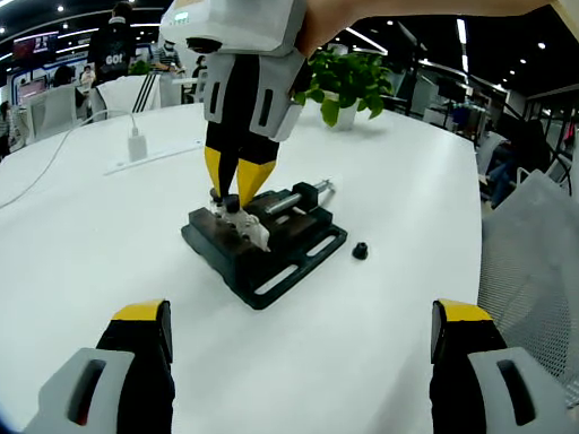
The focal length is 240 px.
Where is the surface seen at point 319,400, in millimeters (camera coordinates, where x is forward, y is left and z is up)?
(129, -19, -128)

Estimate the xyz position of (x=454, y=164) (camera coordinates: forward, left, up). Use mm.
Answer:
(665, -563, 172)

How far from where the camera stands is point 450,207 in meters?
0.392

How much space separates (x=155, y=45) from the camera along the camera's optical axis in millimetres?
3504

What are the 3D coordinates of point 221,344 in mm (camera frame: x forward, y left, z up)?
(159, 52, -98)

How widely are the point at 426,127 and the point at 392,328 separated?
1.558m

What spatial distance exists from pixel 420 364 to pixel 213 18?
0.268m

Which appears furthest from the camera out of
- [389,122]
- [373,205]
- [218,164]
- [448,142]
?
[389,122]

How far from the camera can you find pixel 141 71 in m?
2.446

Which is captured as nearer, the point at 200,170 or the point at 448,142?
the point at 200,170

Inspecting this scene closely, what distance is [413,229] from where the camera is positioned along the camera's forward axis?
0.314 metres

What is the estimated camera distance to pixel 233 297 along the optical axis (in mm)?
198

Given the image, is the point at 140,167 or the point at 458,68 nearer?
the point at 140,167

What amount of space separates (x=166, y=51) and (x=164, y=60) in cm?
19.3

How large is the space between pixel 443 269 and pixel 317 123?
697mm

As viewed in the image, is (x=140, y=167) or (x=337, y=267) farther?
(x=140, y=167)

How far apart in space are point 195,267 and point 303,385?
5.82 inches

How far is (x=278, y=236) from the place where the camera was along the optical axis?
0.216m

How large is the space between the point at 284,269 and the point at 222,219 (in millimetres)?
77

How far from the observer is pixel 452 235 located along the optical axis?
311 millimetres

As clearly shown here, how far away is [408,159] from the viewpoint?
1.963 ft

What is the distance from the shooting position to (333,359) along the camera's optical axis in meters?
0.157

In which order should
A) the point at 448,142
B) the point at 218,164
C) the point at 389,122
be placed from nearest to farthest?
1. the point at 218,164
2. the point at 448,142
3. the point at 389,122
